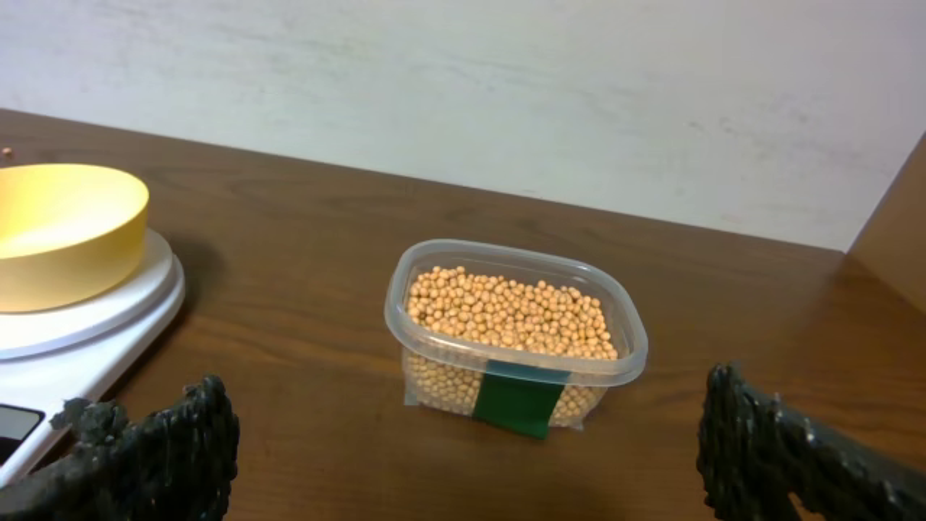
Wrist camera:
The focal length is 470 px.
**Which vertical edge of the frame is the closest one to the white scale near (80, 326), left or right?**
left

**Turning the photo upside down by flipping it top to bottom, on which side would the white scale near (80, 326) appear, left or right?**
left

